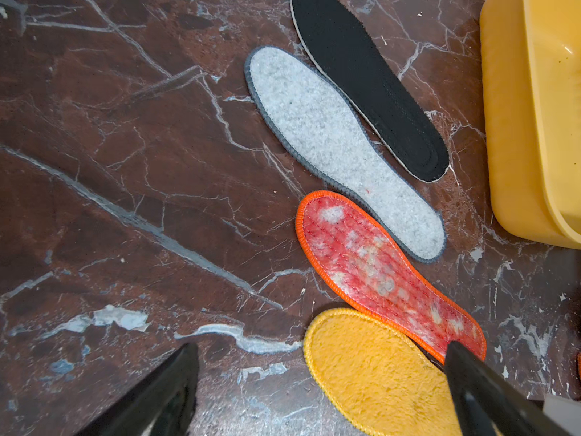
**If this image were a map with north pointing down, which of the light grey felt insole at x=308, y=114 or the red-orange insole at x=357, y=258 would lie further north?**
the red-orange insole

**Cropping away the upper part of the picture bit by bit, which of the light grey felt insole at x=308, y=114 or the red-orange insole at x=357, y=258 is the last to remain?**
the red-orange insole

